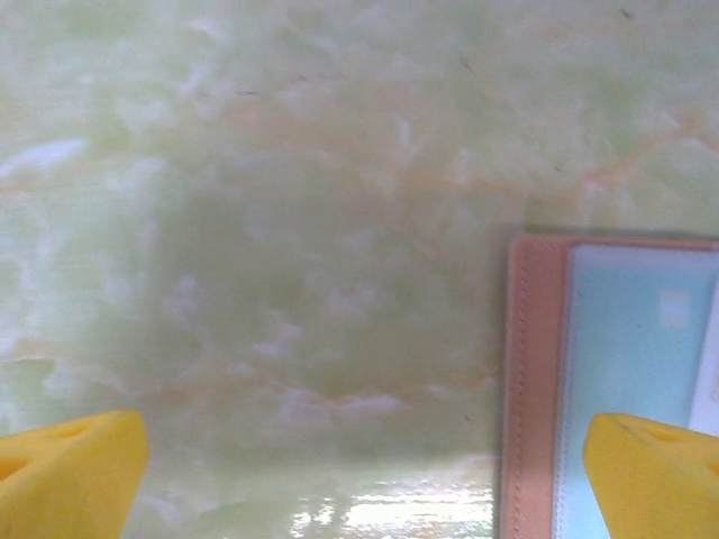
Input: Need depth of the spot at column 445, row 468 from the camera. I need it in m.
Output: 0.129 m.
Input: What depth does the camera see the spot at column 210, row 255 at, in m?
Output: 0.132 m.
Input: Tell me the distance from the viewpoint to the spot at column 475, row 386. I need it in m.
Output: 0.130 m.
Input: how about the spot at column 325, row 395, is it farther than 0.09 m from the camera
Output: Yes.
Input: What's the distance to the spot at column 115, row 23 from the camera position, in m?
Output: 0.135 m.
